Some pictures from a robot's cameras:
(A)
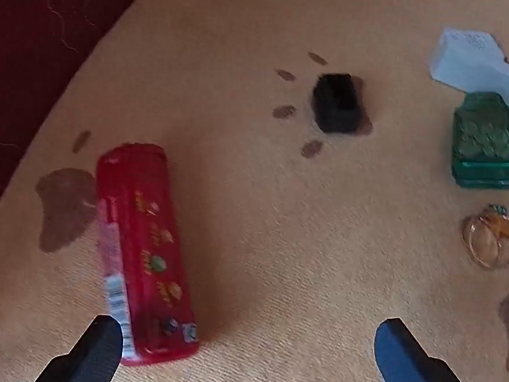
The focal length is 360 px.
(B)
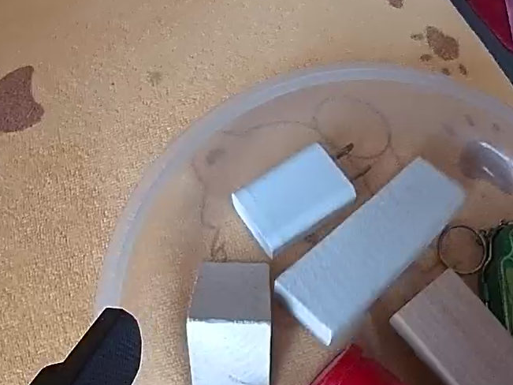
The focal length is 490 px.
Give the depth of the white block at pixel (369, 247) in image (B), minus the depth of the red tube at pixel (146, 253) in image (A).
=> 5.3 cm
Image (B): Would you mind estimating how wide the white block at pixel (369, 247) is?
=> 3.2 cm
